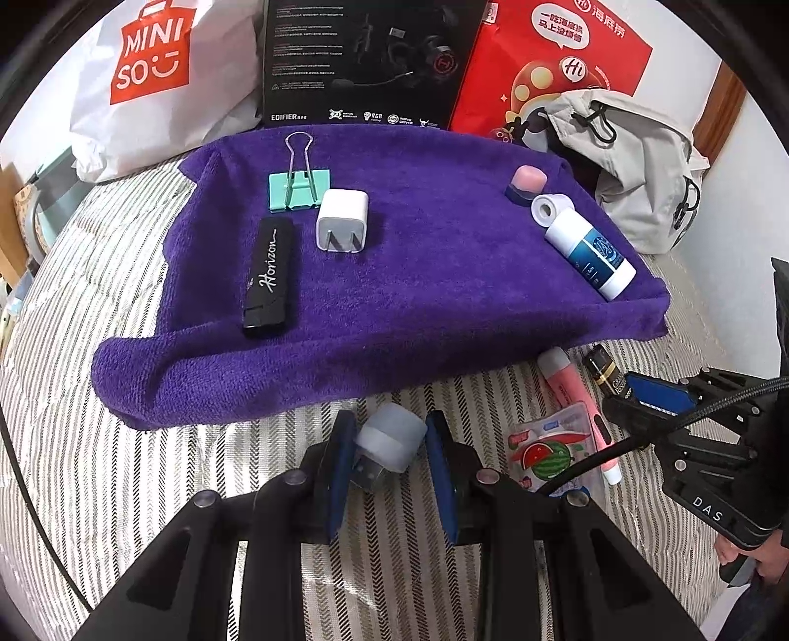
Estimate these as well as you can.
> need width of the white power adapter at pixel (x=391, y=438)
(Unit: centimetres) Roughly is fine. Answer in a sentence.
Edge to edge, the white power adapter at pixel (x=391, y=438) spans 2 cm.
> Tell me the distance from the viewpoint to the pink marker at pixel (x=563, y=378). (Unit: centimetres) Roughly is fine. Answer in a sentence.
From the look of it, the pink marker at pixel (x=563, y=378) is 14 cm from the camera.
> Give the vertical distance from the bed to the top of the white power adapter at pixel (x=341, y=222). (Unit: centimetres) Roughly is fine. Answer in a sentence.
Measured up from the bed, the highest point of the white power adapter at pixel (x=341, y=222) is at 3 cm.
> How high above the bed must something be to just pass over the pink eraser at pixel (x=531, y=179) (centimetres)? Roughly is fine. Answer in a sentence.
The top of the pink eraser at pixel (x=531, y=179) is 4 cm above the bed.
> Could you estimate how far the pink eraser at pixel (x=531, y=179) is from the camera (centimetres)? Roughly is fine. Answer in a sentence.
Along the camera's viewing axis, the pink eraser at pixel (x=531, y=179) is 21 cm out.
